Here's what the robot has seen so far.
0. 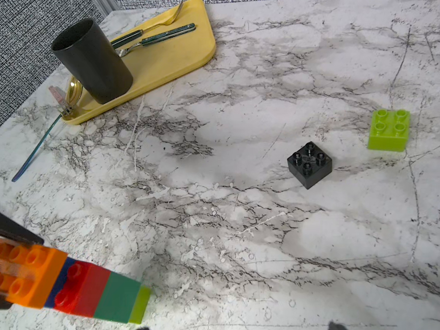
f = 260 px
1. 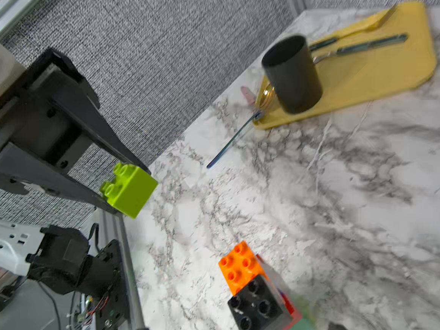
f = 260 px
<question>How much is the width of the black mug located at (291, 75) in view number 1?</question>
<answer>0.078 m</answer>
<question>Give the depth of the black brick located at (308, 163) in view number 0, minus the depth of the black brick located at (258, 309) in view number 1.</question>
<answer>0.081 m</answer>
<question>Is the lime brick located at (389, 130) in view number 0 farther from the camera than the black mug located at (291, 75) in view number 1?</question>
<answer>No</answer>
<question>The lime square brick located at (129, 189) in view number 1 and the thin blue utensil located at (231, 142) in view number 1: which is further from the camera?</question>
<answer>The thin blue utensil</answer>
